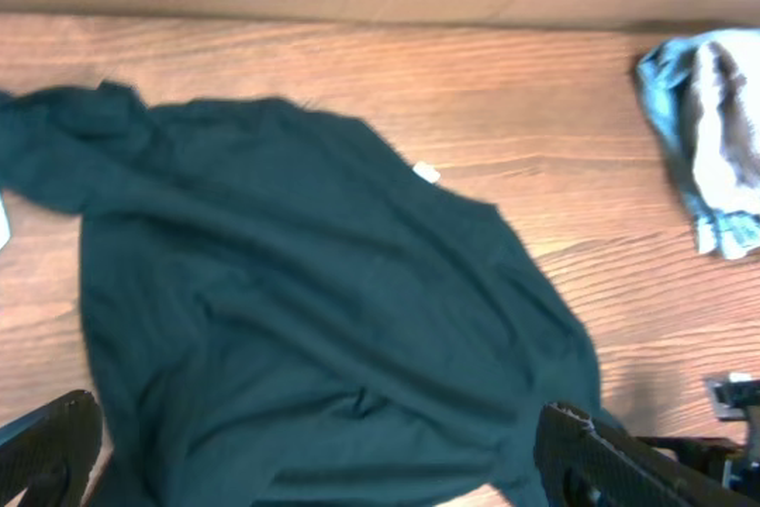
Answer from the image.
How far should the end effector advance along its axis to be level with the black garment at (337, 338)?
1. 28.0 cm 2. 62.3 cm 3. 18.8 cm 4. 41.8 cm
1.

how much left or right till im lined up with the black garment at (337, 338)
Right by 1.5 cm

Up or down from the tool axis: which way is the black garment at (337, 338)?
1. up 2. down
2.

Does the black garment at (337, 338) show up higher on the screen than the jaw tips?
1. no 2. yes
2.

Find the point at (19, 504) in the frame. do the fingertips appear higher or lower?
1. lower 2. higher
2.

